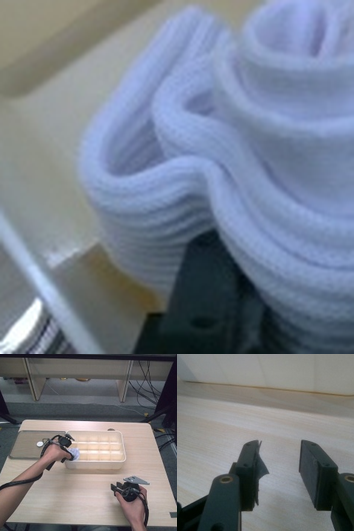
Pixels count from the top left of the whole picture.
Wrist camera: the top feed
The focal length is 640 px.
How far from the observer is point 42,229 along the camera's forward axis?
99 mm

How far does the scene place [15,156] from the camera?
13.9 cm

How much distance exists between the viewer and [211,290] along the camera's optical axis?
0.080 m

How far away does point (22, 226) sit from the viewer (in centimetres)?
9.6

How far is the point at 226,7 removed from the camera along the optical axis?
0.149 m

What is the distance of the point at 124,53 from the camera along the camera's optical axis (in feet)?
0.573

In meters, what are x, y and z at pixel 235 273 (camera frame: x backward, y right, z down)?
(-0.086, 0.008, 0.013)

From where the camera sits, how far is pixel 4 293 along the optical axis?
167mm

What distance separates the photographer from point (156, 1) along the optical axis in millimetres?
176

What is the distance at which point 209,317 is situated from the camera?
0.074 m
